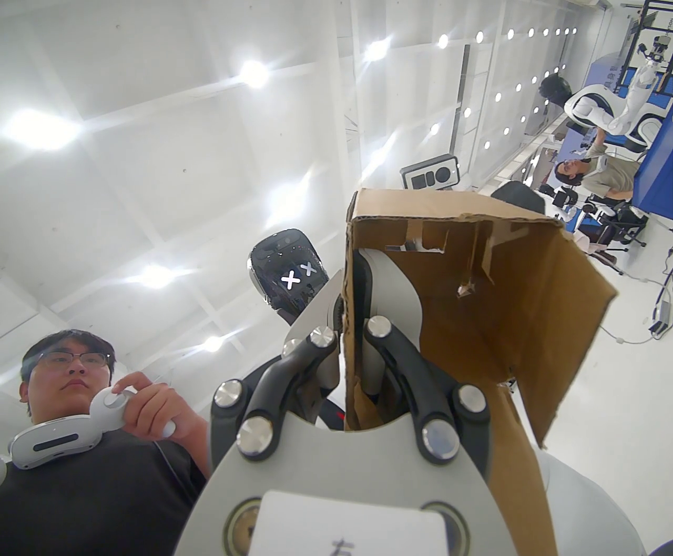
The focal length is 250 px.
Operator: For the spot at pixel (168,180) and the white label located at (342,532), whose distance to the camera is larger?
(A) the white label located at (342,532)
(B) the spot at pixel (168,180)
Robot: B
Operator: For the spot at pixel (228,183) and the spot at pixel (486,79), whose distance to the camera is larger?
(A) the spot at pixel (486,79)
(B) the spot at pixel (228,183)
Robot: A
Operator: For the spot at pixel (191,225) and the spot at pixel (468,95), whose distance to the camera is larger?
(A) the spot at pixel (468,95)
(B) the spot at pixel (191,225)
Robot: A
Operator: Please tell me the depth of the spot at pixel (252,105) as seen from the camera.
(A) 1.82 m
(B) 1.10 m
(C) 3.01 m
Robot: C
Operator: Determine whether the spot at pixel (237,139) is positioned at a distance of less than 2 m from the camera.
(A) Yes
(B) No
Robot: B
